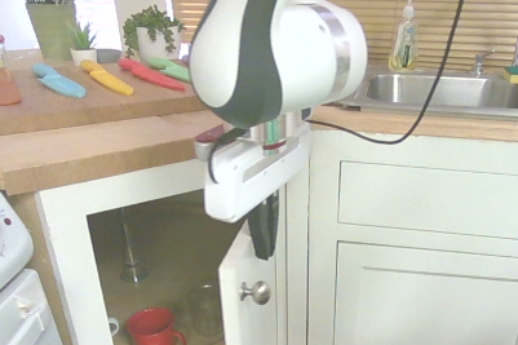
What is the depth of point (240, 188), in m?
0.559
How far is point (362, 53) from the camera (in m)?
0.483
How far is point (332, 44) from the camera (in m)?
0.453
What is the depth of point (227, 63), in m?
0.402
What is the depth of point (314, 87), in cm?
45.2
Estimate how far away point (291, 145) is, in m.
0.649
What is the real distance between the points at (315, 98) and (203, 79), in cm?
10.6
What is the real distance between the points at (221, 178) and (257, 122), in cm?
11.6
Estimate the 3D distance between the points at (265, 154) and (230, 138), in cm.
6.3
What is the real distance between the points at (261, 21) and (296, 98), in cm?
7.9
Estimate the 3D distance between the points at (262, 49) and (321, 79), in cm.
7.7
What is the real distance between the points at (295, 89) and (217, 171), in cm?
14.3
